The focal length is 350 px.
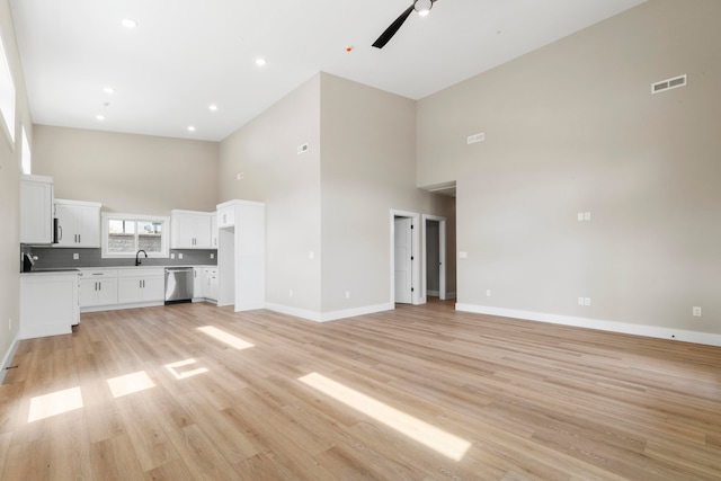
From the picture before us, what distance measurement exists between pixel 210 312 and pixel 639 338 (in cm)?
711

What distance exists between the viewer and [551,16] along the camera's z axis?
4.87 meters

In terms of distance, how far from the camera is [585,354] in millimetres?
3900

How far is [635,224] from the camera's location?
15.7ft

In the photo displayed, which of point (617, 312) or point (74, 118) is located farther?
point (74, 118)

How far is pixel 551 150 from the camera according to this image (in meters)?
5.64

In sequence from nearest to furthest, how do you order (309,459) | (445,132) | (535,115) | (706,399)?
(309,459) < (706,399) < (535,115) < (445,132)

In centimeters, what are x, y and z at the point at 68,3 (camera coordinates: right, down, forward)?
(-351, -284, 418)

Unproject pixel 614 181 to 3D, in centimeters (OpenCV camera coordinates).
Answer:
(364, -84, 499)

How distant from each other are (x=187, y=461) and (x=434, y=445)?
1439 millimetres

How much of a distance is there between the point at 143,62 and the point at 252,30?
2069mm

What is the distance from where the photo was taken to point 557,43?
5551mm

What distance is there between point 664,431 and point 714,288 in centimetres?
313

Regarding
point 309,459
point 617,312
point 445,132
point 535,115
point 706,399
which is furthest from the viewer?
point 445,132

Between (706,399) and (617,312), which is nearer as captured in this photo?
(706,399)

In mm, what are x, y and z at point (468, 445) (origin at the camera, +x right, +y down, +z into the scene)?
(653, 1245, 2115)

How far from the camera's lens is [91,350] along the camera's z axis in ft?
14.2

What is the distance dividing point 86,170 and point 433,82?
8.01 m

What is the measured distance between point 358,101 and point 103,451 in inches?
240

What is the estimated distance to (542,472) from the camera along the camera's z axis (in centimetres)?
185

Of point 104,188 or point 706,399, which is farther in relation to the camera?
point 104,188

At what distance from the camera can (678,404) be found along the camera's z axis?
264cm

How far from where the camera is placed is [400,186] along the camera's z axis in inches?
285
